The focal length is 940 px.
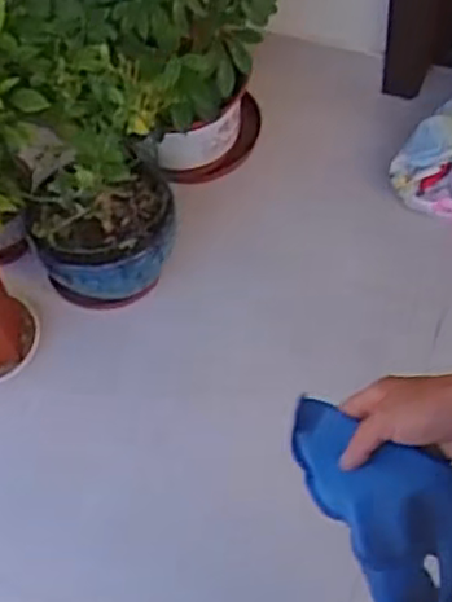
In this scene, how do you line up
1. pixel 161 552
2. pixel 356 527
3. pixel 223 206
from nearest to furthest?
1. pixel 356 527
2. pixel 161 552
3. pixel 223 206

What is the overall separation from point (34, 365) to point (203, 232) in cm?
48.9

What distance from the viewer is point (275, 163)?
2014mm

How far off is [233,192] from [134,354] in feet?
1.466

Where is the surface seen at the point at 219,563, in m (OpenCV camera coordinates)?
(-0.012, 0.454, 1.593)

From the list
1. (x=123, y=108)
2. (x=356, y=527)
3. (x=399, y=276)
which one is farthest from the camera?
(x=399, y=276)

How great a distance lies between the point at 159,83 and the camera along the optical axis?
1.514 m

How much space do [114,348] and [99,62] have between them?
522mm

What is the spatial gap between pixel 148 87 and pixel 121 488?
0.692 metres

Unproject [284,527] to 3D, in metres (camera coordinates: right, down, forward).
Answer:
(0.102, 0.398, 1.617)

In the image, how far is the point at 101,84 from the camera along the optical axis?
1.508 metres

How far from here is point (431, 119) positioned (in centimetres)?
186.9

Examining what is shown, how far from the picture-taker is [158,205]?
1.727 m

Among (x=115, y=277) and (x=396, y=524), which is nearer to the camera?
(x=396, y=524)

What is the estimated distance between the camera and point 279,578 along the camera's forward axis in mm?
1564

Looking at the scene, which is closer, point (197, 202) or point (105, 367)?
point (105, 367)

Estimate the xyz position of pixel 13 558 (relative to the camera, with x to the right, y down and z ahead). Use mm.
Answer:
(-362, 440, 1601)

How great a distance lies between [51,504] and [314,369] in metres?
0.553

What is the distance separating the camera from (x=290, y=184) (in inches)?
80.29

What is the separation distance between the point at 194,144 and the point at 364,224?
0.360 meters

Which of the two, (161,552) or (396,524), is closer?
(396,524)

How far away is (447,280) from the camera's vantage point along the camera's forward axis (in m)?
1.830

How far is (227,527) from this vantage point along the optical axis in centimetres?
162.9
